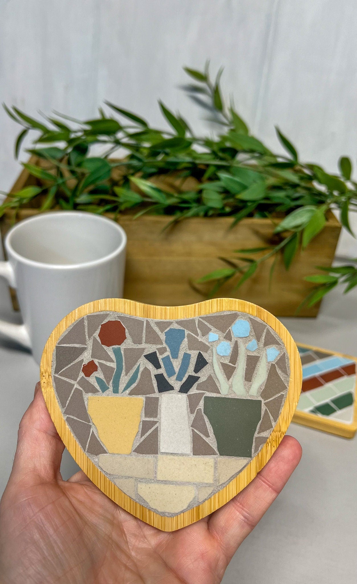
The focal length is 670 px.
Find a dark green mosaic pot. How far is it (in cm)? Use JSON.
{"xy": [233, 423], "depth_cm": 30.5}
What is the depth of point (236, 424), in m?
0.305
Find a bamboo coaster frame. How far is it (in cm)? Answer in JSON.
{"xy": [173, 316], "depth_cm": 31.0}
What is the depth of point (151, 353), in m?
0.310
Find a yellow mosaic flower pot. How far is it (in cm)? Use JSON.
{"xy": [116, 420], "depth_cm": 30.4}
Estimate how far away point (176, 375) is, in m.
0.310
